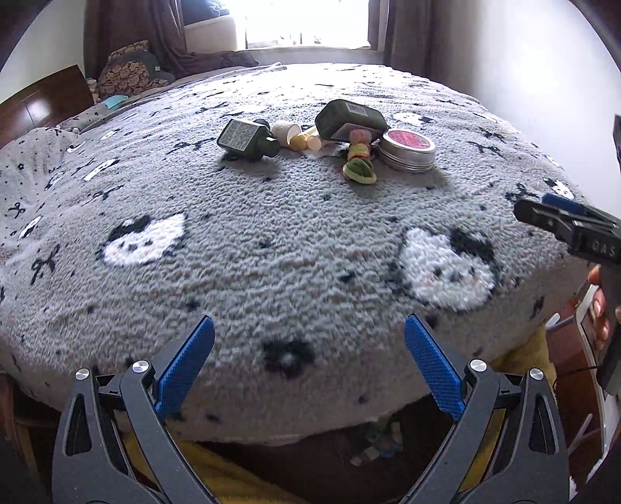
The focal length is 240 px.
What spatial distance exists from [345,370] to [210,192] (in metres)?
0.19

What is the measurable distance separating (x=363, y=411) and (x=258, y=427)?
7.1 cm

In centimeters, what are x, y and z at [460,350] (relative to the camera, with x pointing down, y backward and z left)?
(7.4, -14.0, -11.0)

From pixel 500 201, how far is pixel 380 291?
0.19 m

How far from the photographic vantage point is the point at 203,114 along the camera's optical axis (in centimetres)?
41.3

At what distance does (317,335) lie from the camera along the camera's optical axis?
13.1 cm

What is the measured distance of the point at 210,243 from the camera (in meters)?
0.17

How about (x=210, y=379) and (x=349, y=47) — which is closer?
(x=210, y=379)

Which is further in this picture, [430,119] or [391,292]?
[430,119]

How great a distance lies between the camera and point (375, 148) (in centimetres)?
26.1

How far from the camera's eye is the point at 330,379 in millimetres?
126

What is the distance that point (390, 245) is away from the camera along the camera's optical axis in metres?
0.16

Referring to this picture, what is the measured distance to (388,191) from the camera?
0.21 m

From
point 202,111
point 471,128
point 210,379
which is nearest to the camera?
point 210,379

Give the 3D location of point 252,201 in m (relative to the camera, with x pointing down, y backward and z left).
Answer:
(-0.041, -0.197, 0.050)

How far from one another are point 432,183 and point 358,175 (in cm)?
8.3

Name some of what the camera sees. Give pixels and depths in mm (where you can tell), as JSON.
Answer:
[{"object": "grey fleece bed cover", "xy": [295, 240], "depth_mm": 168}, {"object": "pink lid", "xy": [408, 149], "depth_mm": 218}, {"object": "yellow blanket", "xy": [241, 481]}, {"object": "small dark green bottle", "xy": [247, 140], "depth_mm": 233}, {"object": "larger dark green bottle", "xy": [349, 120], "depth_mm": 218}]

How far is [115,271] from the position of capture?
148 mm
